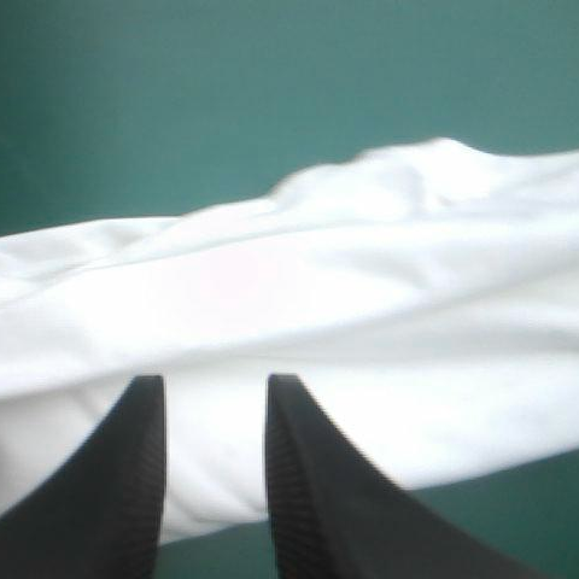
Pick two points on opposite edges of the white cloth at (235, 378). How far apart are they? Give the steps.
Real size ≈ 13.0 cm
Edge pixels: (202, 211), (263, 517)
Size in the image = sqrt((263 - 202)^2 + (517 - 211)^2) = 312 px
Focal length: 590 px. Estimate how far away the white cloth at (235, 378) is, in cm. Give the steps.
Distance = focal length * real size / size in the image = 590 * 13.0 / 312 = 24.6 cm
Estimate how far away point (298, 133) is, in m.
0.28
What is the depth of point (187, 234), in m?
0.25
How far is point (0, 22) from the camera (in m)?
0.27
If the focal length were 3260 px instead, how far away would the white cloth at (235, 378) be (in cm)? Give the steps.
Distance = focal length * real size / size in the image = 3260 * 13.0 / 312 = 135.8 cm
